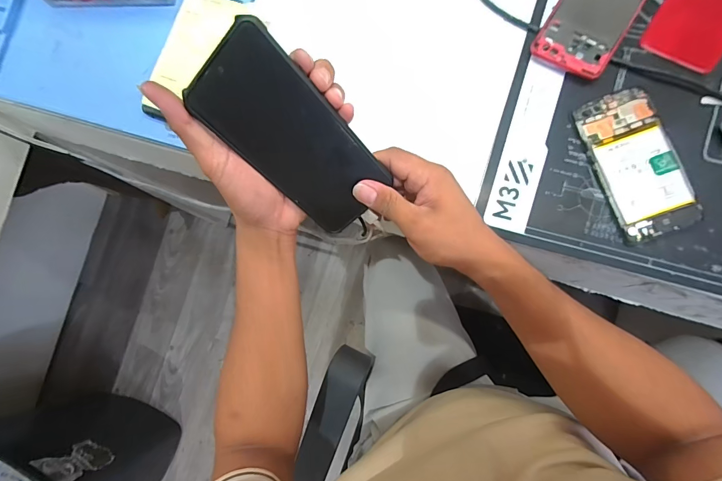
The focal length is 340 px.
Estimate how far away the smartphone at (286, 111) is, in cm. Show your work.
Edge pixels: (210, 55), (365, 211)
Physical span across the view ≈ 17.8 cm
Span in the image = √((365 - 210)² + (211 - 55)²) = 220 px
Depth = focal length × physical span / span in the image = 340 × 17.8 / 220 = 27.5 cm
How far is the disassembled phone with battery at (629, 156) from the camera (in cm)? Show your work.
Edge pixels: (604, 95), (668, 233)
Physical span across the view ≈ 15.0 cm
Span in the image = √((668 - 604)² + (233 - 95)²) = 152 px
Depth = focal length × physical span / span in the image = 340 × 15.0 / 152 = 33.6 cm
